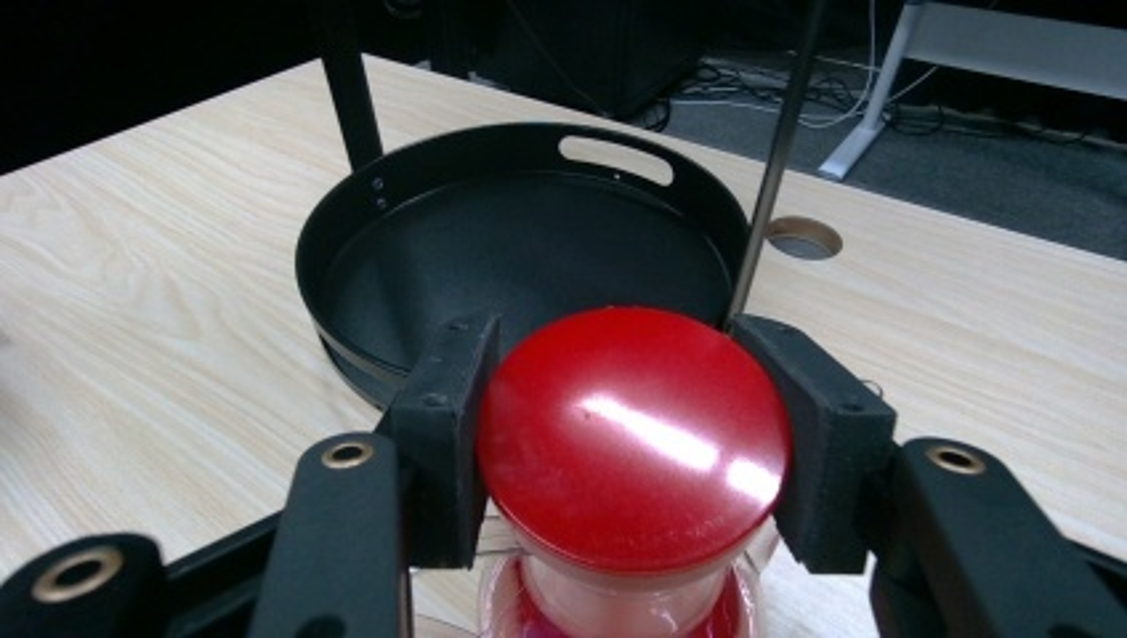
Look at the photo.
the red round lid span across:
1.6 inches
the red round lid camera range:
3.1 inches
